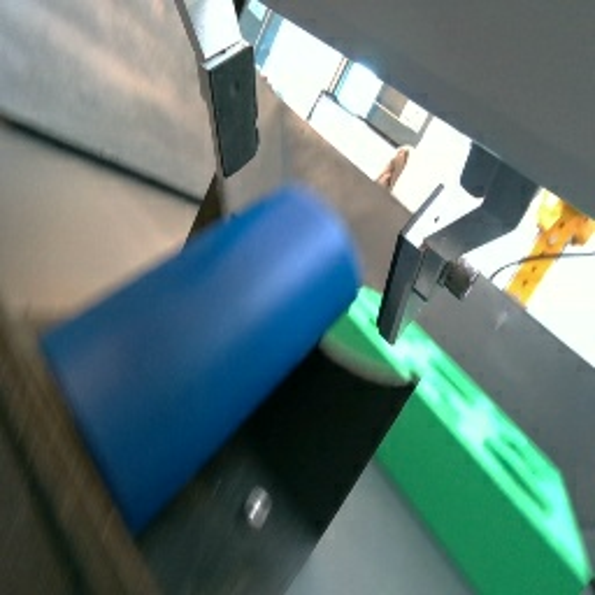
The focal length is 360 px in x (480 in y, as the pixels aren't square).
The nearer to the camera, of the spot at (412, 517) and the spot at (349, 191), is the spot at (412, 517).
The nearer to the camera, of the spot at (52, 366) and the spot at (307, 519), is the spot at (52, 366).
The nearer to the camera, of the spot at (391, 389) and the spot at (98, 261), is the spot at (391, 389).
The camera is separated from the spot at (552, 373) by 47.8 cm.
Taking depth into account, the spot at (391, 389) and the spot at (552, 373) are 46.2 cm apart.
